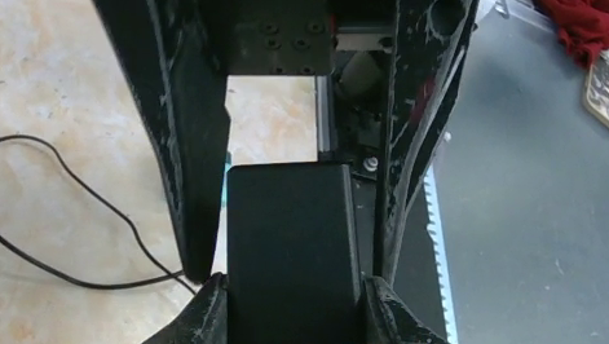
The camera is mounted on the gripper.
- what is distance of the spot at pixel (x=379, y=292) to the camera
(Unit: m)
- 0.127 m
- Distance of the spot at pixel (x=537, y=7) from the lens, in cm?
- 86.4 cm
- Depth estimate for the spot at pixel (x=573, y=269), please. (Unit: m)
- 0.591 m
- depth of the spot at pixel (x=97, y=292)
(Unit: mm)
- 359 mm
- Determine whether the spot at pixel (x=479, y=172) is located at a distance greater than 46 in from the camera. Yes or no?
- no
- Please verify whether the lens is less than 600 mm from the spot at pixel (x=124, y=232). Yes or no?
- yes
